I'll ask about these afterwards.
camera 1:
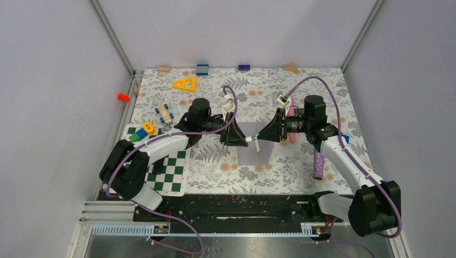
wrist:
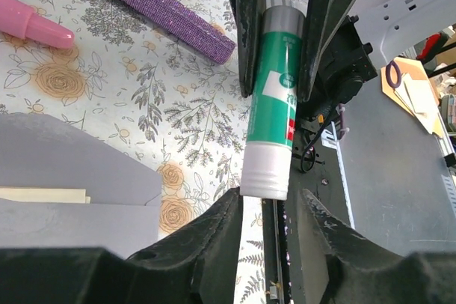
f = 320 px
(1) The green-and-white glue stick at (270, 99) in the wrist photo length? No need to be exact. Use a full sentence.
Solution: The estimated length of the green-and-white glue stick at (270, 99) in the wrist photo is 82 millimetres.
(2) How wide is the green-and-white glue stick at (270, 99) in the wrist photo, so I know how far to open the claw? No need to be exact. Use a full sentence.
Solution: The width of the green-and-white glue stick at (270, 99) in the wrist photo is 18 millimetres.
